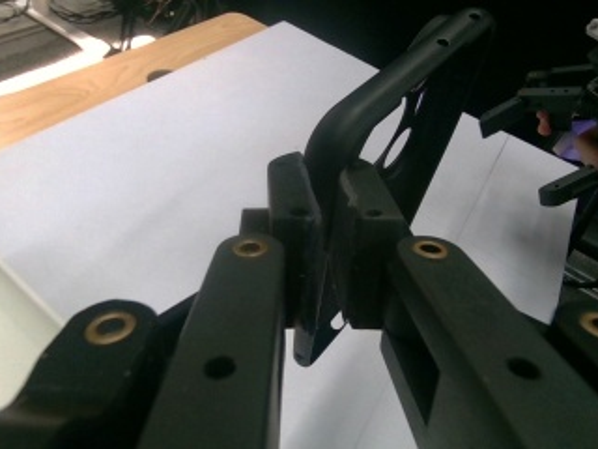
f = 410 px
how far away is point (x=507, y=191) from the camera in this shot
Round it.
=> 20 inches
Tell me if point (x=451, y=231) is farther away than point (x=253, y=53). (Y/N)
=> N
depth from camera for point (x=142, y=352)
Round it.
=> 2 inches
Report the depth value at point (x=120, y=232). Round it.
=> 13 inches
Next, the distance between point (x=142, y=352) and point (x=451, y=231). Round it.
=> 16 inches
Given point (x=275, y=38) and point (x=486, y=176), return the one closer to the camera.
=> point (x=486, y=176)
